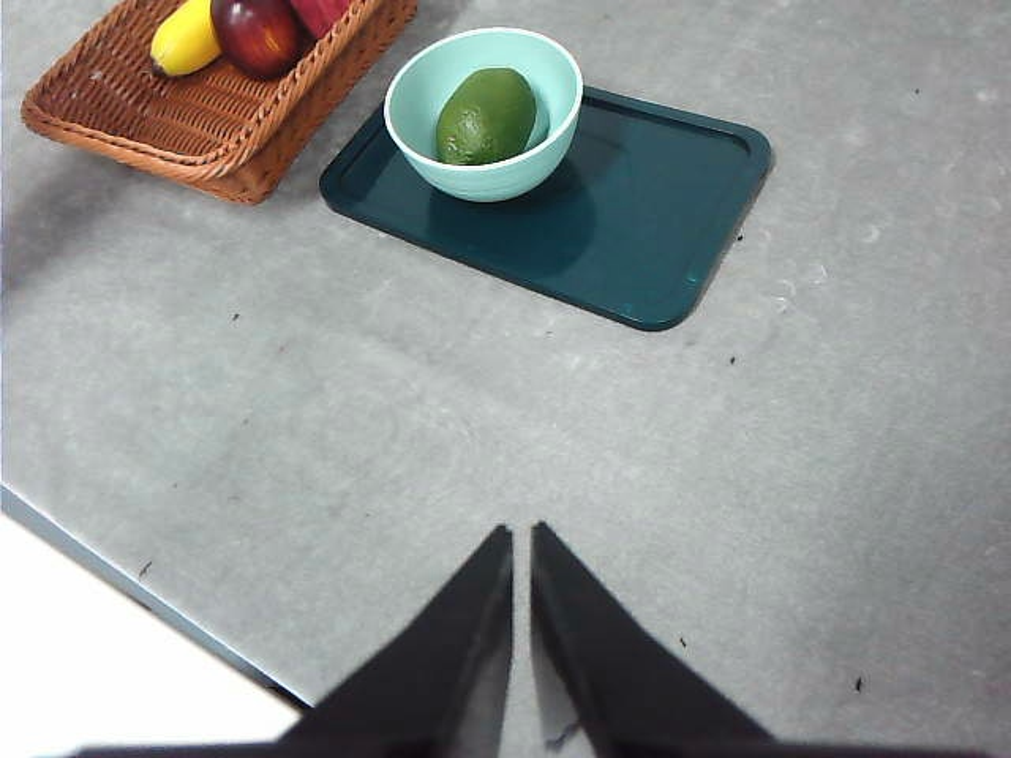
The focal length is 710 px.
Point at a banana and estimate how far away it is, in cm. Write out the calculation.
Position in the image: (184, 43)
Opposite edges: (151, 44), (213, 32)
Span in the image = √((213 − 151)² + (44 − 32)²) = 63 px
True span ≈ 4.5 cm
Depth = focal length × true span ÷ span in the image = 710 × 4.5 ÷ 63 = 50.7 cm
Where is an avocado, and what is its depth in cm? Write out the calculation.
Position in the image: (485, 119)
Opposite edges: (439, 116), (534, 116)
Span in the image = 534 − 439 = 95 px
True span ≈ 6.0 cm
Depth = focal length × true span ÷ span in the image = 710 × 6.0 ÷ 95 = 44.8 cm
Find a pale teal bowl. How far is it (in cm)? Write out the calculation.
Position in the image: (433, 75)
Opposite edges: (421, 175), (555, 41)
Span in the image = √((555 − 421)² + (175 − 41)²) = 190 px
True span ≈ 12.1 cm
Depth = focal length × true span ÷ span in the image = 710 × 12.1 ÷ 190 = 45.2 cm
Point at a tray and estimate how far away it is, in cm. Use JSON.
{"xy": [623, 236], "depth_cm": 44.1}
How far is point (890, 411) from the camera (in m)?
0.368
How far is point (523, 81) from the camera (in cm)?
45.5
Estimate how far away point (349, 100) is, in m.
0.542
